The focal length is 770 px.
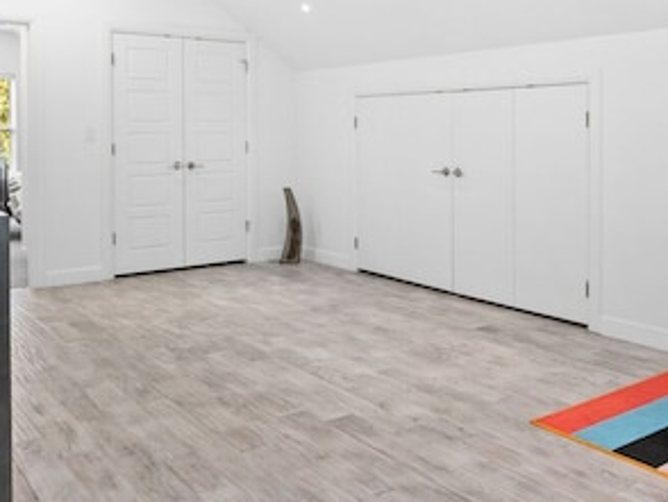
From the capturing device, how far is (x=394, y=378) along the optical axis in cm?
415

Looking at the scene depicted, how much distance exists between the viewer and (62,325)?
5.31 metres

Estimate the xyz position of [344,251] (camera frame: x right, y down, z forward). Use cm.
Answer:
(11, -2, 722)

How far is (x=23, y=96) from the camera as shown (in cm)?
612

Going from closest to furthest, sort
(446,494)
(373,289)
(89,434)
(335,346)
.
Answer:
(446,494)
(89,434)
(335,346)
(373,289)

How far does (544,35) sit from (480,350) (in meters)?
2.11

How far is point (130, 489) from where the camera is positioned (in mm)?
3014

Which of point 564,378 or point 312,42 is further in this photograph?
point 312,42

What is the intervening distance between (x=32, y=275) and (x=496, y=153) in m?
3.78

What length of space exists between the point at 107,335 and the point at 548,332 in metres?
2.78

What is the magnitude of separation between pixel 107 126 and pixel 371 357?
3.35 meters

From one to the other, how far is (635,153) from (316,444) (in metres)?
2.61

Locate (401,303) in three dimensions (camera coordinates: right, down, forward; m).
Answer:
(0.52, 0.37, 5.86)

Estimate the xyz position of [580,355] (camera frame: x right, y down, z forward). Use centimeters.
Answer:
(142, 58, 444)

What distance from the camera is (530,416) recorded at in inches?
140

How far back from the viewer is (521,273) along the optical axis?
5.42 meters

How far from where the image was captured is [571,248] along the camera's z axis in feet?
16.4

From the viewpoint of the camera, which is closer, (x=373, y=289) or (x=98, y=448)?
(x=98, y=448)

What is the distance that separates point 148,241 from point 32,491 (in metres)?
4.04

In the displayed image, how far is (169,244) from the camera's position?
7026 millimetres

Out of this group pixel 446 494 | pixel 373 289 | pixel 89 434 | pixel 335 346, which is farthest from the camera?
pixel 373 289

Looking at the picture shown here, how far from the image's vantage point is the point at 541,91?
506cm

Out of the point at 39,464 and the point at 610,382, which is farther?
the point at 610,382
